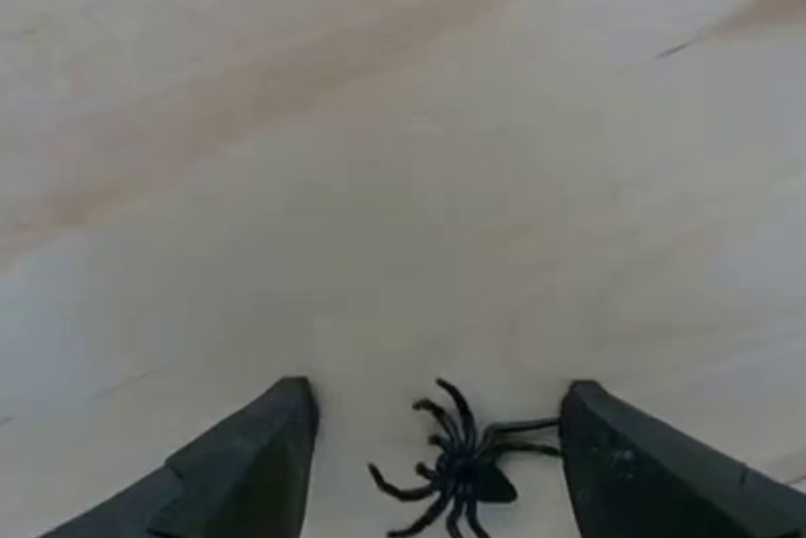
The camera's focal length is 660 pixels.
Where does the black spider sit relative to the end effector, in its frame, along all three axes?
Head 0.3 cm to the right, 0.7 cm down and 0.8 cm back.
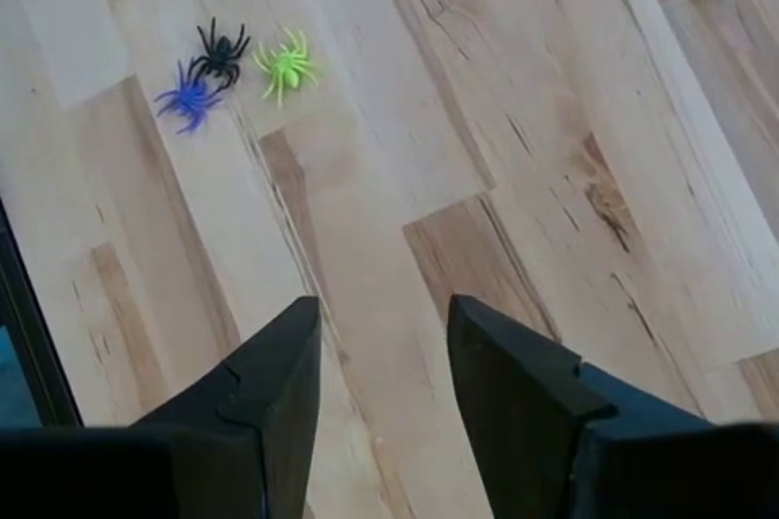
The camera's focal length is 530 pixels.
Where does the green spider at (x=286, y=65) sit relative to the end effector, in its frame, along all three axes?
Head 3.6 cm to the left, 4.0 cm up and 15.6 cm forward.
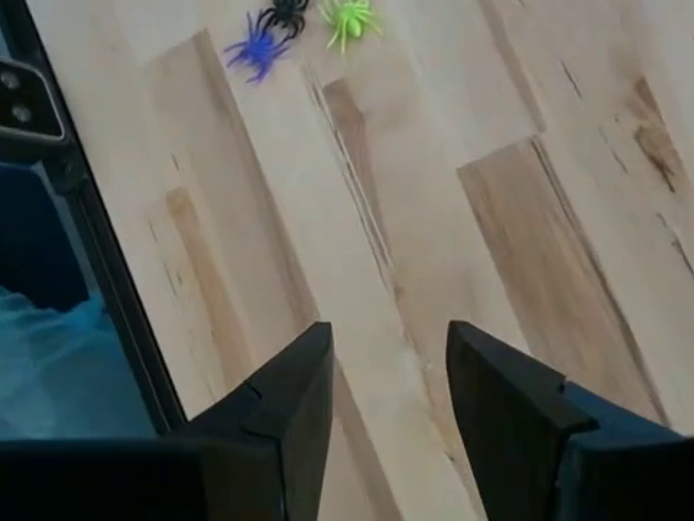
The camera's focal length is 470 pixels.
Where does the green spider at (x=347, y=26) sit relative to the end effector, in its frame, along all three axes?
Head 1.3 cm to the left, 8.2 cm up and 15.7 cm forward.
